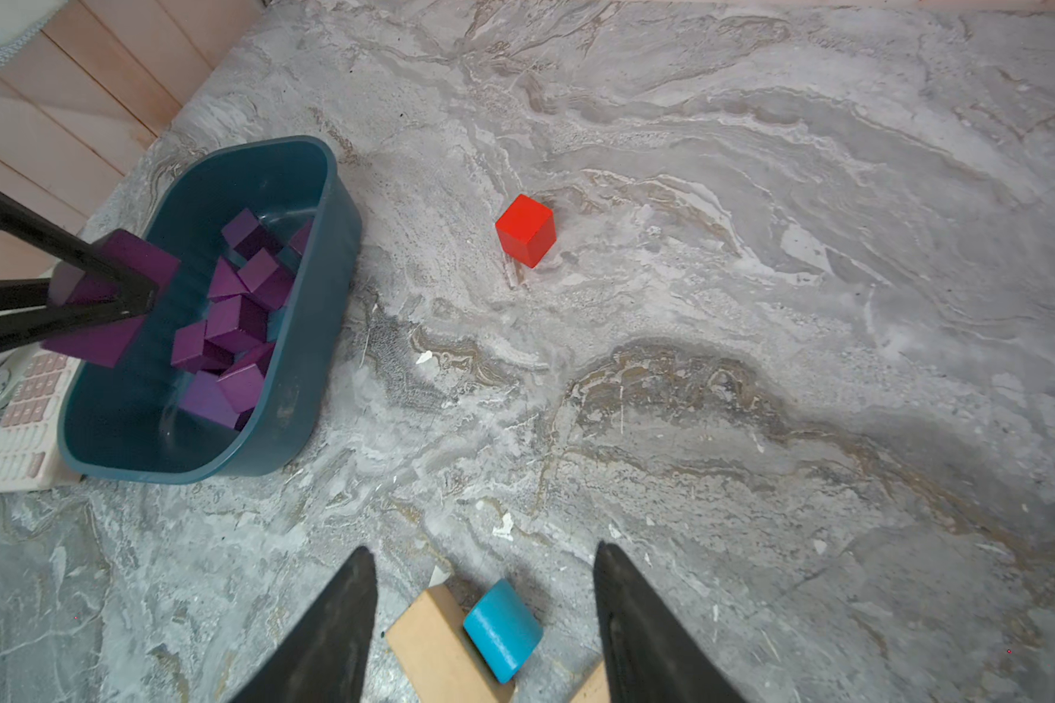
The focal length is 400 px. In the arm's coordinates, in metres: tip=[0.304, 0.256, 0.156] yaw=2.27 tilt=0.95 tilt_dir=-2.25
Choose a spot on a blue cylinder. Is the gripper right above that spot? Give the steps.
Blue cylinder: pixel (502, 629)
Spot straight below the gripper: (556, 560)
Gap right in the image ≈ -0.025 m
Gap up in the image ≈ -0.028 m
Image right, in the arm's axes = (cos(yaw), sin(yaw)) = (cos(2.27), sin(2.27)) = (-0.644, 0.765)
Image up, in the arm's axes = (-sin(yaw), cos(yaw)) = (-0.765, -0.644)
Move = gap right × image right + gap up × image up = -0.025 × (-0.644, 0.765) + (-0.028) × (-0.765, -0.644) = (0.038, -0.001) m
Target = tip + move = (0.304, 0.256) + (0.038, -0.001) = (0.342, 0.255) m
Length of the move = √(0.038² + (-0.001)²) = 0.038 m
Lined up (within 0.02 m)? 0.038 ≥ 0.02, so no
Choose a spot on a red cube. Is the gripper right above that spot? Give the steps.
Red cube: pixel (525, 230)
Spot straight below the gripper: (556, 560)
Gap right in the image ≈ -0.005 m
Gap up in the image ≈ 0.186 m
Image right, in the arm's axes = (cos(yaw), sin(yaw)) = (cos(2.27), sin(2.27)) = (-0.644, 0.765)
Image up, in the arm's axes = (-sin(yaw), cos(yaw)) = (-0.765, -0.644)
Move = gap right × image right + gap up × image up = -0.005 × (-0.644, 0.765) + 0.186 × (-0.765, -0.644) = (-0.139, -0.124) m
Target = tip + move = (0.304, 0.256) + (-0.139, -0.124) = (0.165, 0.132) m
Length of the move = √((-0.139)² + (-0.124)²) = 0.186 m
Lined up (within 0.02 m)? 0.186 ≥ 0.02, so no
